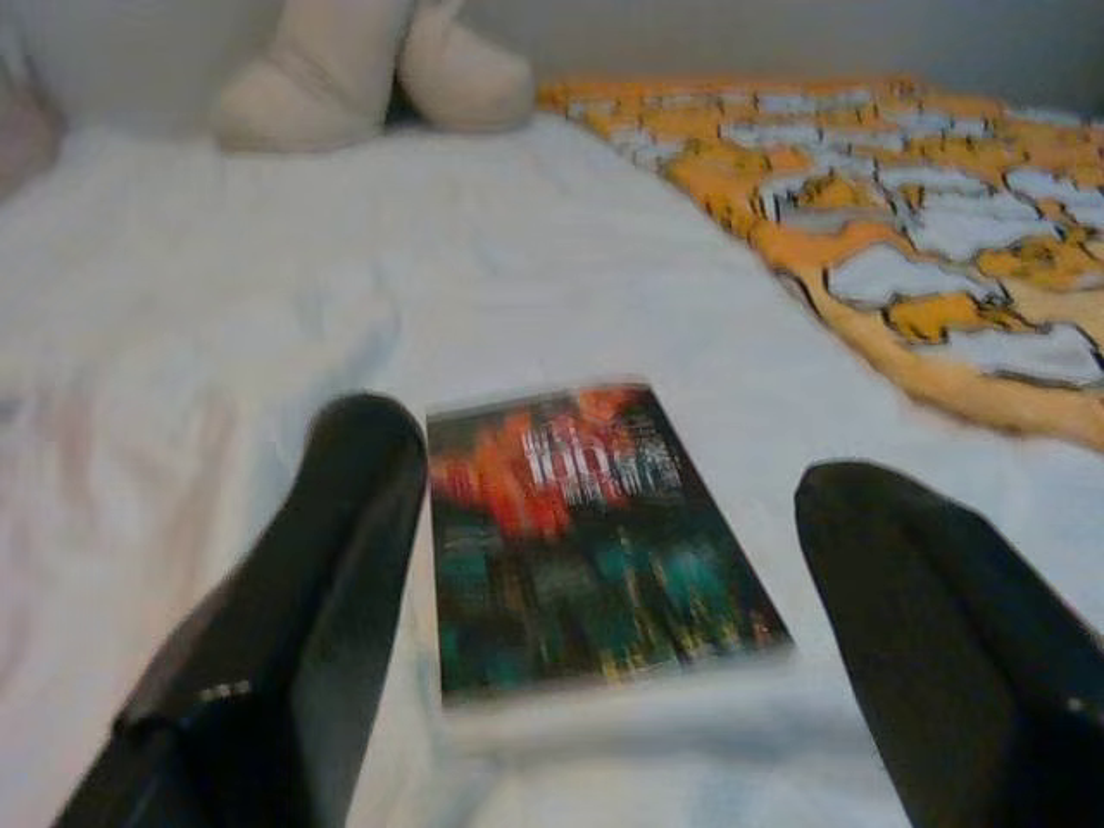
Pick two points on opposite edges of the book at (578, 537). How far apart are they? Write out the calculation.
Actual size ≈ 13.7 cm
Edge pixels: (436, 559), (722, 515)
Apparent size = √((722 - 436)² + (559 - 515)²) = 289 px
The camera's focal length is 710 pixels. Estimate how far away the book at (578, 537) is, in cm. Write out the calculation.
Depth = focal length · actual size / apparent size = 710 · 13.7 / 289 = 33.7 cm
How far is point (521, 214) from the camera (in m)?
0.734
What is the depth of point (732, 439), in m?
0.401
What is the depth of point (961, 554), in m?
0.071
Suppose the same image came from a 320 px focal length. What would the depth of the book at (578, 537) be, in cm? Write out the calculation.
Depth = focal length · actual size / apparent size = 320 · 13.7 / 289 = 15.2 cm
